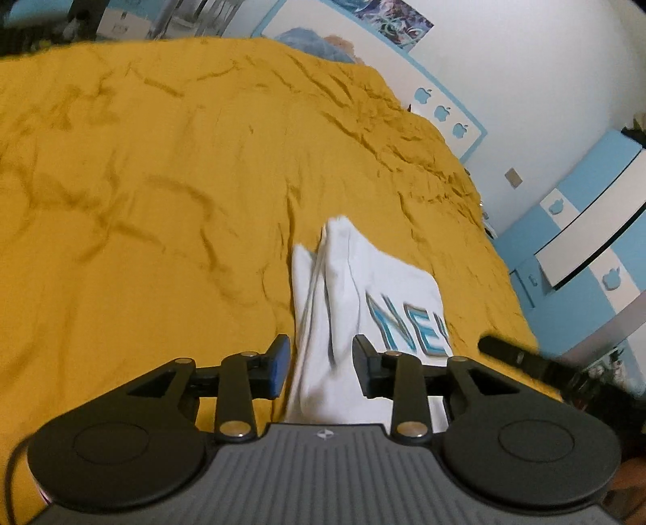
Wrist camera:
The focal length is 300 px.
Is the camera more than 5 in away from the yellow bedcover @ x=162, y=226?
yes
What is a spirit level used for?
A spirit level is used to check whether a surface is perfectly horizontal or vertical.
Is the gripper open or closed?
The gripper is open.
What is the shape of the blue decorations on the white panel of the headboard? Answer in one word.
Apple
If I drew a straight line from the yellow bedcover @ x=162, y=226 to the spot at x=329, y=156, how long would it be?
about 19.5 in
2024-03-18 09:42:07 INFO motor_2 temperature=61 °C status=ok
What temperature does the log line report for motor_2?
The log line reports 61 °C for motor_2.
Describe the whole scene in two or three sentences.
A bed with a wrinkled mustard-yellow cover fills much of the view, and a folded white cloth with lettering on it lies on top. Behind it are a pale wall and light blue and white furniture decorated with apple shapes. Parts of a black gripper show along the bottom edge.
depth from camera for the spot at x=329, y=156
about 26.1 in
